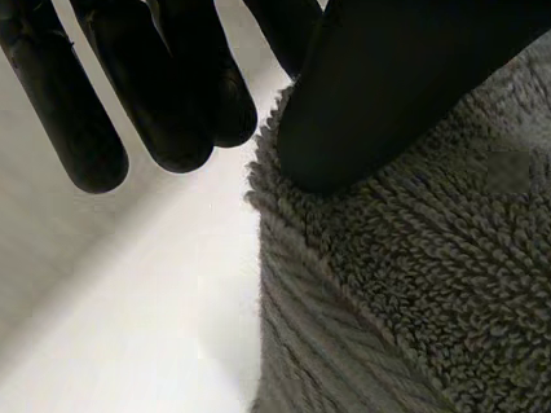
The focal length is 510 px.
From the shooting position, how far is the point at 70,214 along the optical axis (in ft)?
1.882

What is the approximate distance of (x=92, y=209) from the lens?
0.583 meters

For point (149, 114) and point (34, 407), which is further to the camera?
point (34, 407)

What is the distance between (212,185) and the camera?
0.535 metres

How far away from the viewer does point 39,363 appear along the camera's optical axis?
0.521 meters

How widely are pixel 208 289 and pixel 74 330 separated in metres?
0.207

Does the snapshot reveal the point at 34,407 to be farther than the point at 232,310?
Yes

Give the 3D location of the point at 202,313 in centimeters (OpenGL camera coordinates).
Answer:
(-5.4, -7.9, -37.9)

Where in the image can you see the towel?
[446, 302]

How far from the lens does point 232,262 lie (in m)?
0.399

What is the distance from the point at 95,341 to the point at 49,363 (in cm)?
7.6

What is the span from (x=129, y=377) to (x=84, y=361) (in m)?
0.091

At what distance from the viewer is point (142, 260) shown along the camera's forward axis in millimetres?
521

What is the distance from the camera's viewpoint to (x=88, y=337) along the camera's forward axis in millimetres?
483

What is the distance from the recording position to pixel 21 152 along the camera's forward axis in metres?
0.535

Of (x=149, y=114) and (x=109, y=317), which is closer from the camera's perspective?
(x=149, y=114)

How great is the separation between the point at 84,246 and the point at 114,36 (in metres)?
0.508

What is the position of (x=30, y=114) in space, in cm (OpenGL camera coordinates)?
(-26.7, 10.0, -53.0)
